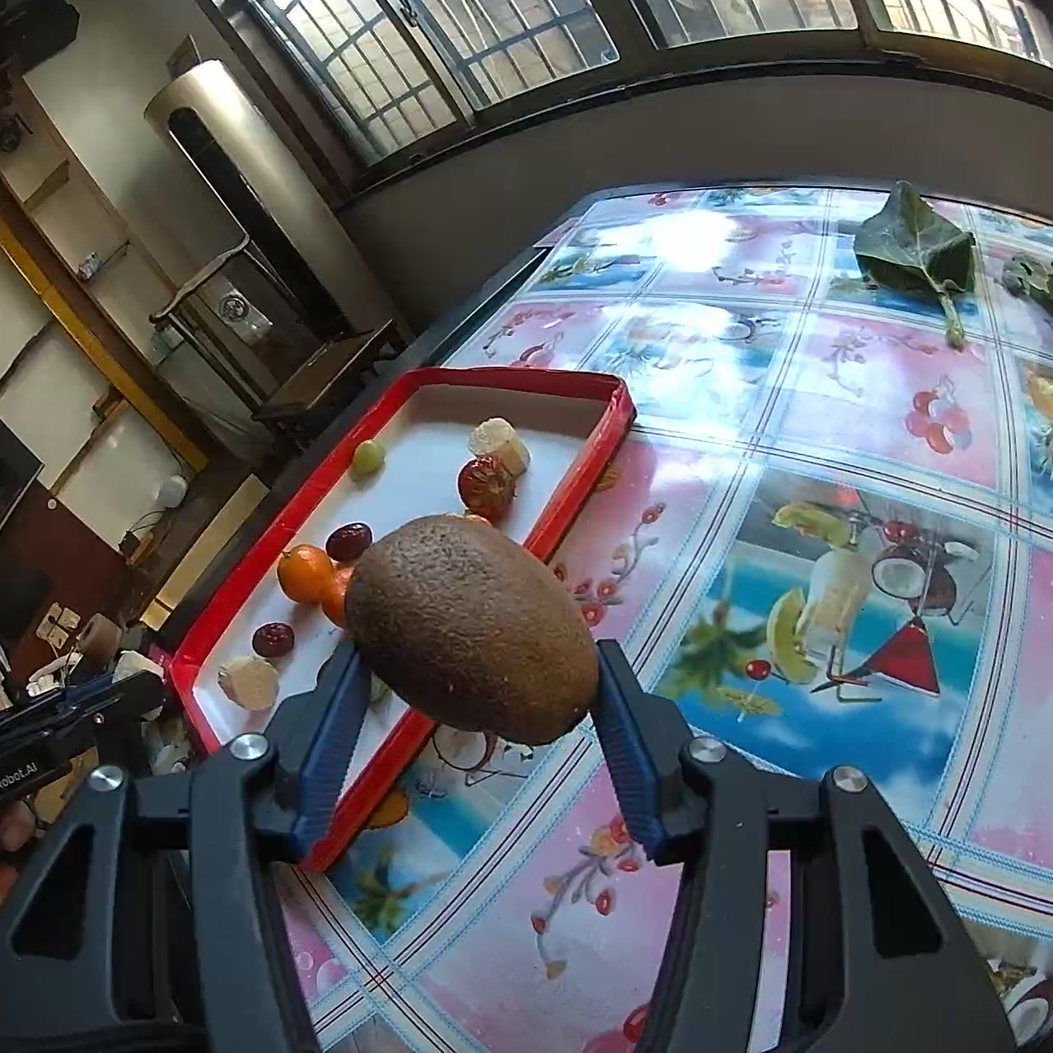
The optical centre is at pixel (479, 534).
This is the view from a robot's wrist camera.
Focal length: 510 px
With the camera at the origin and axes x right, y down, z forward, what are the coordinates of the brown kiwi in inches?
(0.0, 0.8, 3.9)

